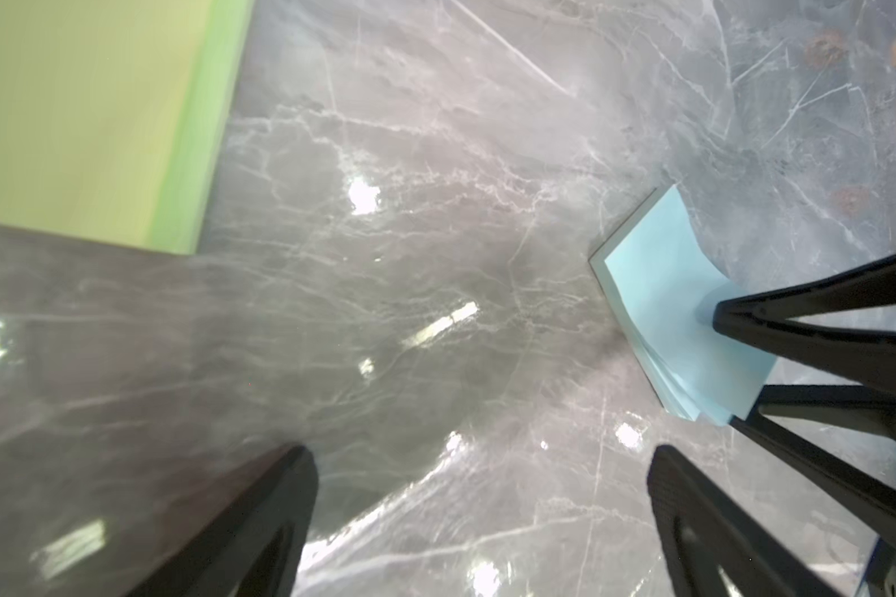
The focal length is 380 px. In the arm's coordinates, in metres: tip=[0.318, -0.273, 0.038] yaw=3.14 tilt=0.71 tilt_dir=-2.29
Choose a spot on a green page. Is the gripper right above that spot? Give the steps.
Green page: at (102, 13)
Where the gripper would land: (445, 430)
Error right in the picture ≈ -0.073 m
Error up in the picture ≈ 0.088 m
Picture right, in the arm's axes = (cos(yaw), sin(yaw)) = (cos(3.14), sin(3.14)) = (-1.000, 0.002)
Picture up, in the arm's axes = (-sin(yaw), cos(yaw)) = (-0.002, -1.000)
Move = error right * picture right + error up * picture up = -0.073 * (-1.000, 0.002) + 0.088 * (-0.002, -1.000) = (0.073, -0.088) m
Target = tip + move = (0.318, -0.273) + (0.073, -0.088) = (0.391, -0.361) m
Length of the move = sqrt(0.073^2 + (-0.088)^2) = 0.114 m
Lined up (within 0.02 m)? 0.114 >= 0.02, so no
